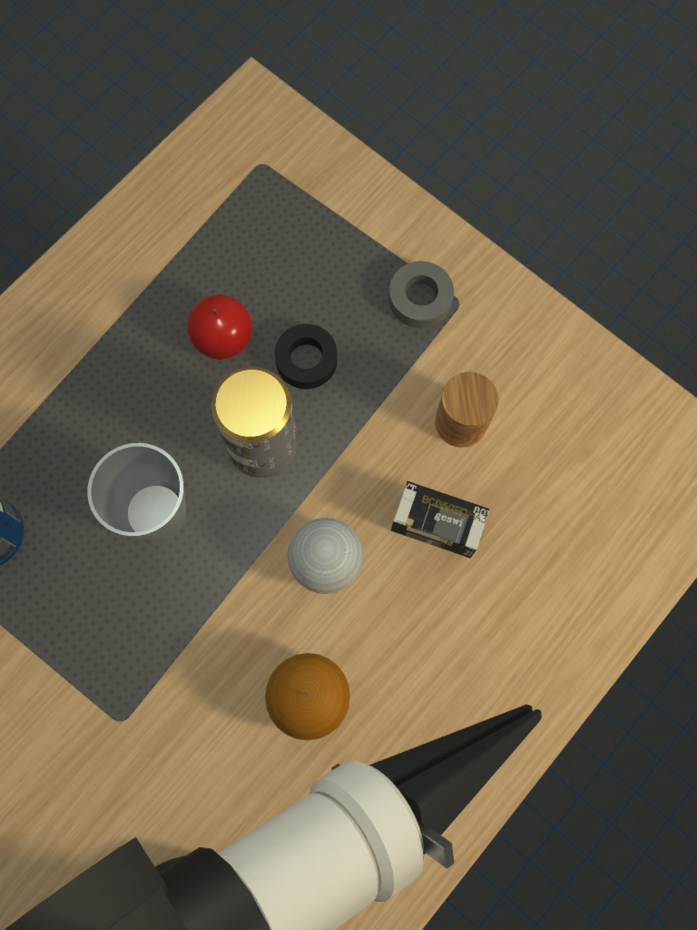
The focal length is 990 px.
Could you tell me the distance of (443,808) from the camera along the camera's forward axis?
0.533 meters

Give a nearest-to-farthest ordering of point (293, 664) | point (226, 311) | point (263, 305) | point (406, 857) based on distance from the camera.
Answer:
point (406, 857), point (293, 664), point (226, 311), point (263, 305)

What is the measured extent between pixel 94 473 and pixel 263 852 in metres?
0.426

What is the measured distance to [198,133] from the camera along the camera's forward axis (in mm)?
1017

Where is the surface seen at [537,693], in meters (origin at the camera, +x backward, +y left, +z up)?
(-0.872, -0.167, -0.201)

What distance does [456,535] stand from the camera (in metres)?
0.864

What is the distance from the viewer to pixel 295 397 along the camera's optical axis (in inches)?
37.09

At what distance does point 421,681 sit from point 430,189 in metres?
1.052

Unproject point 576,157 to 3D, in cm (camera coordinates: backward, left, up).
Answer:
(-170.7, -39.4, 53.0)

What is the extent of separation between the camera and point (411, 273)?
95.6 cm

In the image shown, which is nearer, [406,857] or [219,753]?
[406,857]

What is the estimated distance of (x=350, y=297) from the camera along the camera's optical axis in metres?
0.970

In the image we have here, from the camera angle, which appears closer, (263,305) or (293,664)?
(293,664)

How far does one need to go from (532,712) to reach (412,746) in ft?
0.938

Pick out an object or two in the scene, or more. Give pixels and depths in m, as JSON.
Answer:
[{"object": "box", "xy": [439, 519], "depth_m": 0.867}]

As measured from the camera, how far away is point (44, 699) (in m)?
0.867

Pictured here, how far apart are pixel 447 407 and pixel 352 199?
0.267 m

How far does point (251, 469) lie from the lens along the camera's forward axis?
34.99 inches
